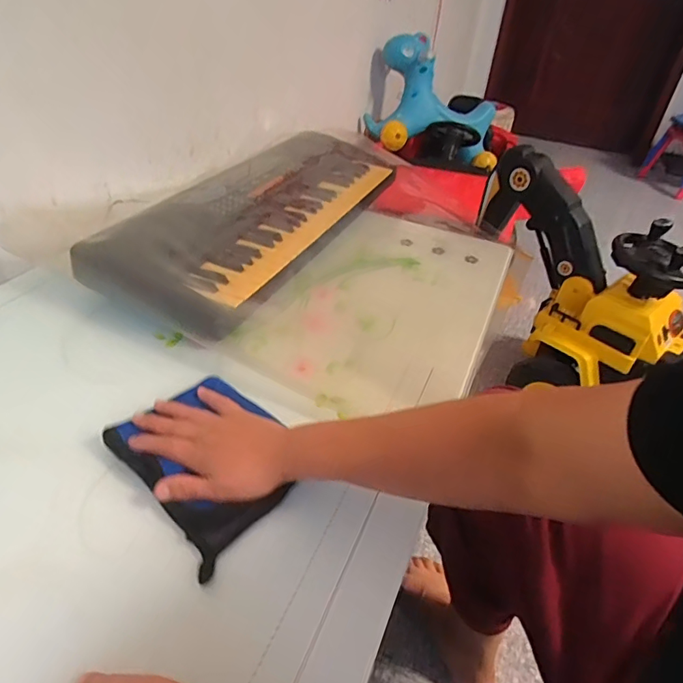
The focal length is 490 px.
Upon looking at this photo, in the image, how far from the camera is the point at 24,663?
1.198ft

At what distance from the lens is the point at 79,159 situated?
83.5cm

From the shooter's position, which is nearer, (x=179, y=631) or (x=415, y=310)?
(x=179, y=631)

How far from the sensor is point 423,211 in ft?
3.570

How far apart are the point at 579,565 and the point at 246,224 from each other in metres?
0.660

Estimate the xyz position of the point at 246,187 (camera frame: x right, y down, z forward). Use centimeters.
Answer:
(-17.4, -28.3, 89.8)

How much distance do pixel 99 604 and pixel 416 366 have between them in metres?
0.438

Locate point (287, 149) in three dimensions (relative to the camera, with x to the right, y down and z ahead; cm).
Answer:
(-11.6, -41.3, 105.2)

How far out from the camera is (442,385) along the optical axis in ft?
2.094

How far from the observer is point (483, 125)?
1836 millimetres

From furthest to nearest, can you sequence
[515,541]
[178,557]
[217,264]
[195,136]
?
[195,136]
[217,264]
[515,541]
[178,557]

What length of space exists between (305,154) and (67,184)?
0.475 meters

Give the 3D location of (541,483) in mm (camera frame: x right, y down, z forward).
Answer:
(149, 106, 366)

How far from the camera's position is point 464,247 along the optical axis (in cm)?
93.0

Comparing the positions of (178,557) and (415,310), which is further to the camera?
(415,310)

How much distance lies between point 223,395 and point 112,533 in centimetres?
17.8

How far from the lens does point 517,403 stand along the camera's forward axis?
388 mm

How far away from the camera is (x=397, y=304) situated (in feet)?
2.520

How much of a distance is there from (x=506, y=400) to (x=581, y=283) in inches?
32.16

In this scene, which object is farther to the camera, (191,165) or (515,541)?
(191,165)

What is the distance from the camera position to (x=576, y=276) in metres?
1.091

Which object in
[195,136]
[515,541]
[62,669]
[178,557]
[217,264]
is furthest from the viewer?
[195,136]

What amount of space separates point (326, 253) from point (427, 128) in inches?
46.48
